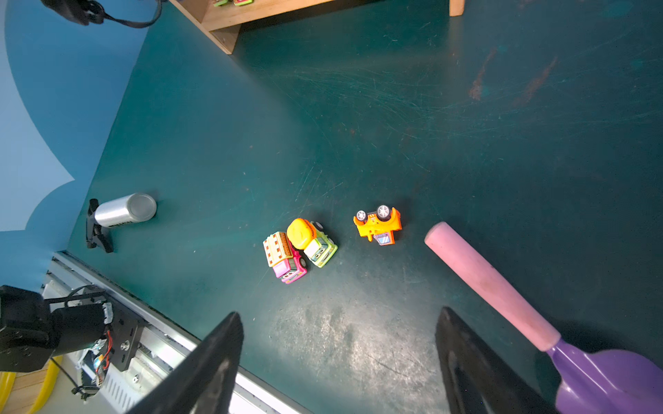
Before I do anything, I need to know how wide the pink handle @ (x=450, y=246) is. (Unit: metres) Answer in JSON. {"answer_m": 0.022}
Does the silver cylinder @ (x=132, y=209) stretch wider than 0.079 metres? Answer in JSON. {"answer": false}
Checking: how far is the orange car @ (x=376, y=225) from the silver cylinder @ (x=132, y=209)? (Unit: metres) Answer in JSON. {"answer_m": 0.414}
